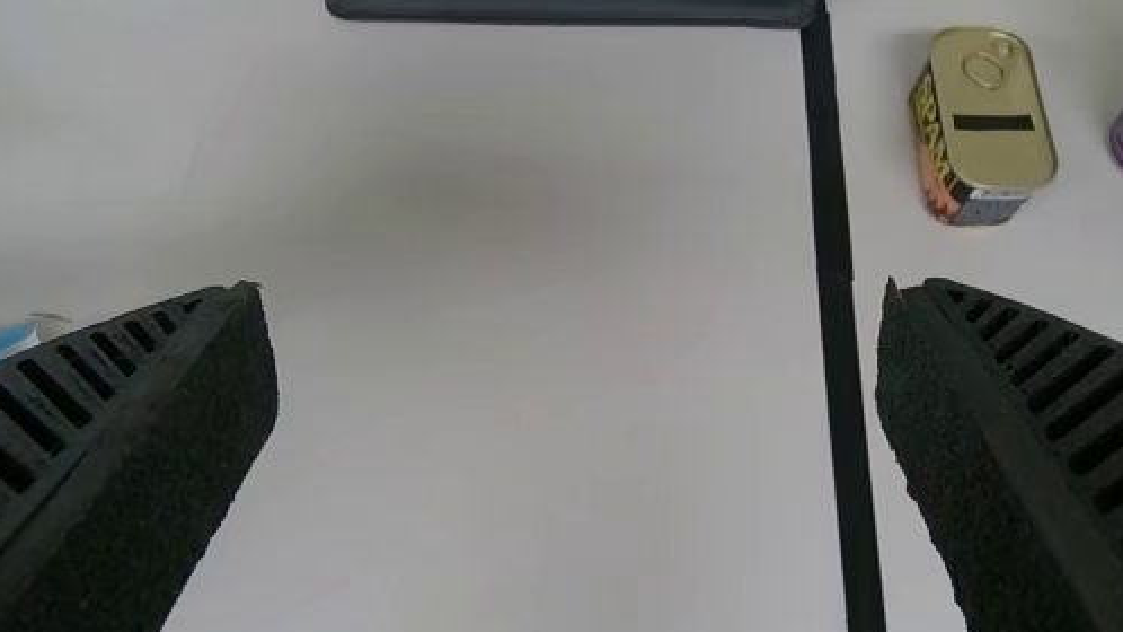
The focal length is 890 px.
What's the span of the Spam can at pixel (982,125) along its longest direction? 10.9 centimetres.
depth from camera for the Spam can at pixel (982,125) 46.4 centimetres.
What does the Spam can at pixel (982,125) measure across? 6.5 centimetres.
